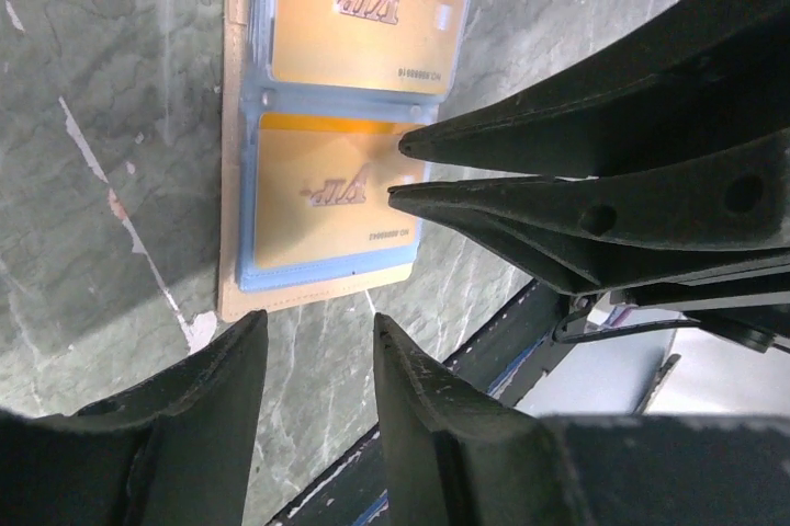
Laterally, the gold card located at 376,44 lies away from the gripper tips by 1.8 centimeters to the right.
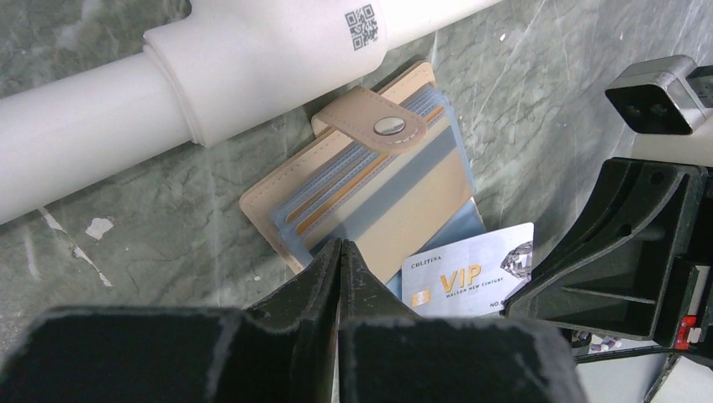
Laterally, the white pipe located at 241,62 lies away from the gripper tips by 2.4 centimeters to the left.
